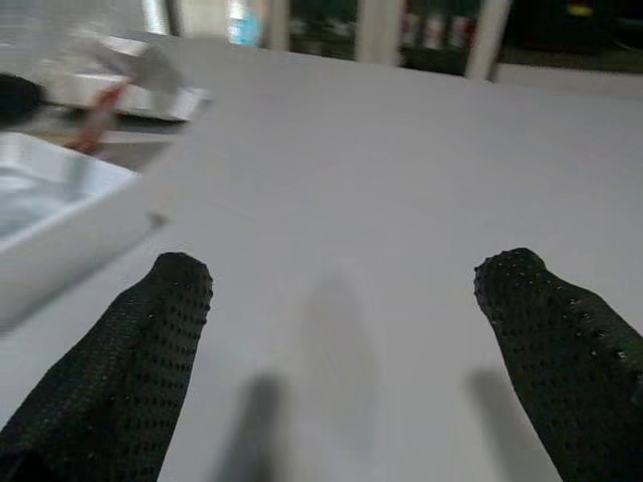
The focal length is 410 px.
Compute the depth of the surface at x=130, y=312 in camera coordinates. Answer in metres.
0.072 metres
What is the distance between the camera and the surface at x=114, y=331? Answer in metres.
0.067 metres
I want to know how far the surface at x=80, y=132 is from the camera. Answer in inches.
13.0 inches
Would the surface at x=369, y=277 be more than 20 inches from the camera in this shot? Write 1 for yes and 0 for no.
0
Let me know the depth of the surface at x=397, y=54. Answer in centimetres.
113.1 centimetres
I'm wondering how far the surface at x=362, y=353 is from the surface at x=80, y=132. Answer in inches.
11.9 inches
